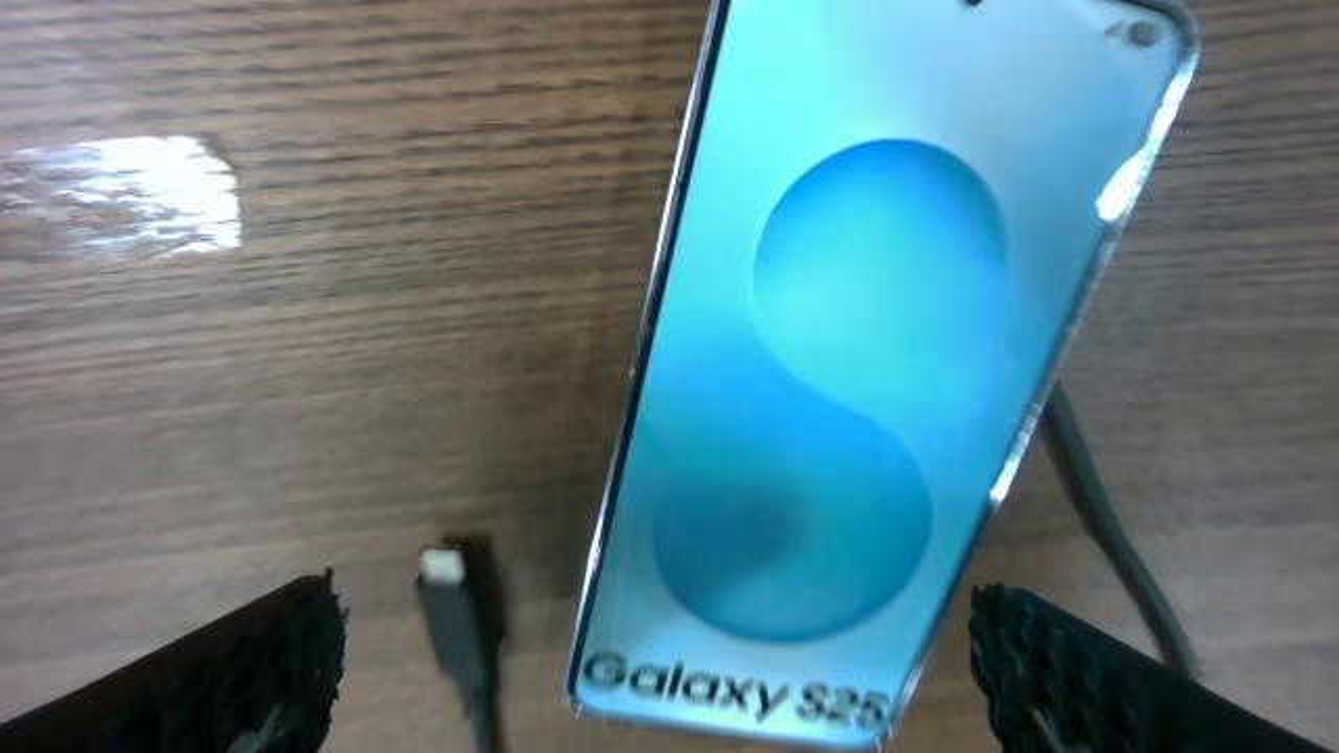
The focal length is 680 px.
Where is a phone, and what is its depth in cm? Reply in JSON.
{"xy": [923, 137], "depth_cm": 9.9}
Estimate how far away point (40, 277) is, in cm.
10.8
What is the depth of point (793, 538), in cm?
12.2
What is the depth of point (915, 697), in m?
0.155
